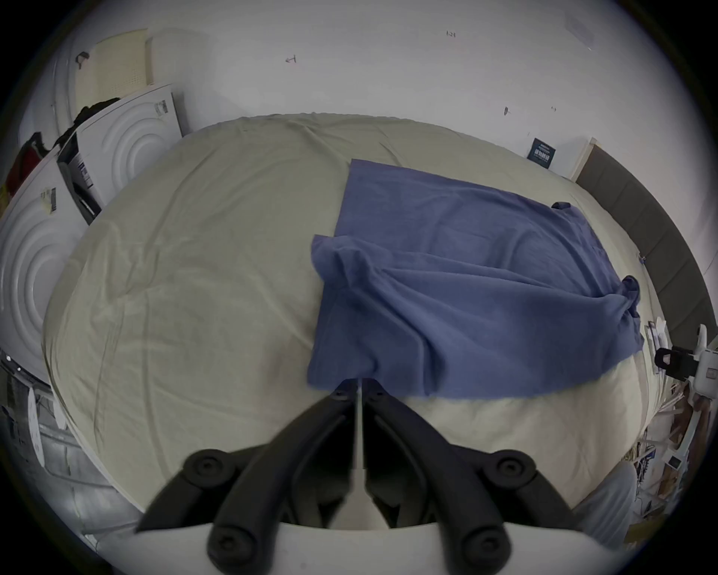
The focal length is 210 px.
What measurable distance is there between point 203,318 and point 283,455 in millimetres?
165

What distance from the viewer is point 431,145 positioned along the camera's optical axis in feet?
1.373

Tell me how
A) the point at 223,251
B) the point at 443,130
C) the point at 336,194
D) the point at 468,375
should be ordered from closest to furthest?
the point at 468,375 < the point at 223,251 < the point at 336,194 < the point at 443,130

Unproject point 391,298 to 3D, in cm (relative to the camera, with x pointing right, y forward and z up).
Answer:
(2.6, 17.1, -0.8)

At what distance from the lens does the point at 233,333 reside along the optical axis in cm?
15.5

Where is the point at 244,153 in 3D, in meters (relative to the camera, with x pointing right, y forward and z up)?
(-0.248, 0.354, 0.291)

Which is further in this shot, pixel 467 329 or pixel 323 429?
pixel 467 329

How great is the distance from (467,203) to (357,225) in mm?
177

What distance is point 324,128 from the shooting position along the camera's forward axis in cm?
44.4

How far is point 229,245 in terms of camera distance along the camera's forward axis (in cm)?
20.5

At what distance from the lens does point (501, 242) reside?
9.15 inches

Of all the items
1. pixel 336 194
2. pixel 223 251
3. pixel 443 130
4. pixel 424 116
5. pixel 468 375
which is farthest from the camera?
pixel 424 116

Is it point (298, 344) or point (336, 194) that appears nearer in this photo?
point (298, 344)

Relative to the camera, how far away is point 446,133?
0.537 meters

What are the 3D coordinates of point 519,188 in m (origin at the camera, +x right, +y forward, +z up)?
(0.353, 0.348, 0.221)

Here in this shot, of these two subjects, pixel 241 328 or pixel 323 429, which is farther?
pixel 241 328

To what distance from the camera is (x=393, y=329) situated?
163 millimetres

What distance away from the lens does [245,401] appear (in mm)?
128

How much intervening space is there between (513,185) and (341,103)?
0.778m

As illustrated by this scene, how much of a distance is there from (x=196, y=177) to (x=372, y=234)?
0.382m

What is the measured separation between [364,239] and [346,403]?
165 mm

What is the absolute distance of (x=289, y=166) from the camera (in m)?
0.304

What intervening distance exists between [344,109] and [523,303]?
3.216ft
